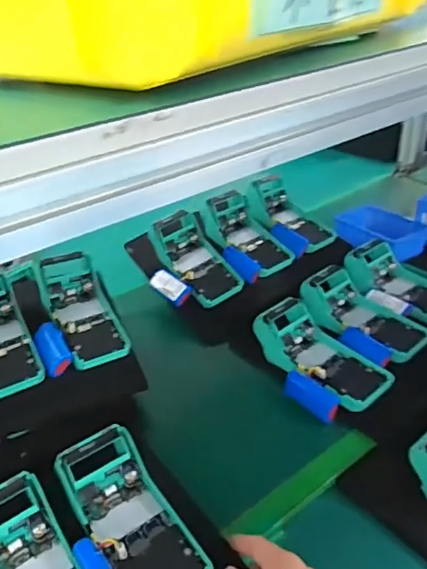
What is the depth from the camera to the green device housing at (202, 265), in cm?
81.3
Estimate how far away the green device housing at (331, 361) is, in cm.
63.5
